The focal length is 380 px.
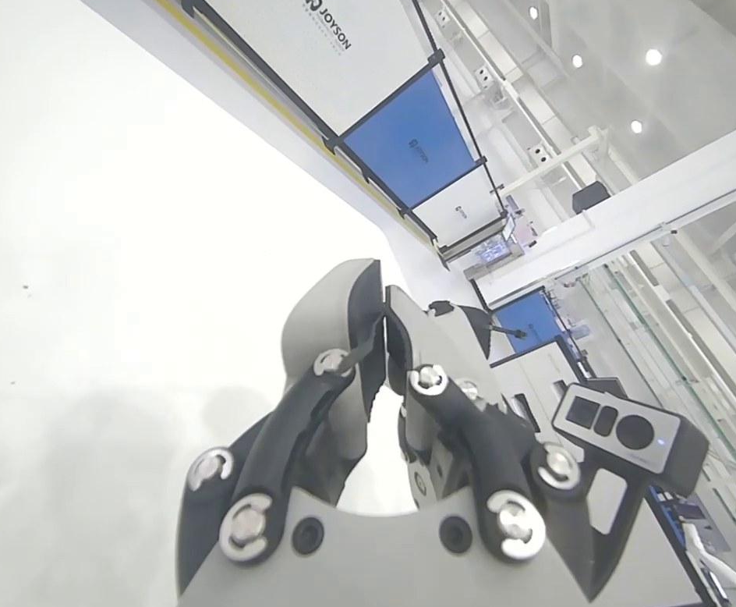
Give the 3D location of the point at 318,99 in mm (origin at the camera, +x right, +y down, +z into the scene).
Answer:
(-294, -1210, 2077)

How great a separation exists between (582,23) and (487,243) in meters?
2.733

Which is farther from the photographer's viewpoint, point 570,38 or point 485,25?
point 485,25

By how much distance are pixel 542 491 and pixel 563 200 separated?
16.984 ft

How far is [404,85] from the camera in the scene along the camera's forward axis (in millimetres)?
2096

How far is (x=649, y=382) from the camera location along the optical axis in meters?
4.483

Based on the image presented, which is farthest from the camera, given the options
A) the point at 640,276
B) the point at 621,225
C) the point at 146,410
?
the point at 640,276

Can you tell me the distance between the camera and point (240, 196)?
1.268 ft

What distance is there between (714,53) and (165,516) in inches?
171.34

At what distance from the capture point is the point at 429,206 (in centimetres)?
317.6

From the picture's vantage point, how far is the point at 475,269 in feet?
12.641

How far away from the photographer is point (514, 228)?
3625 millimetres

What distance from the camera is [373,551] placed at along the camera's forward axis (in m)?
0.065

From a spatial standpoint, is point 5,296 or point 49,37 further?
point 49,37

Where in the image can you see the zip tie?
(358, 354)

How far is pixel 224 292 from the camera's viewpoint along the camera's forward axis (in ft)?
1.015

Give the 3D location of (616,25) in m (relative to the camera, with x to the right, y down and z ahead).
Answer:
(2.504, -2.806, 3.314)

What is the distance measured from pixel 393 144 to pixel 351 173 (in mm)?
365
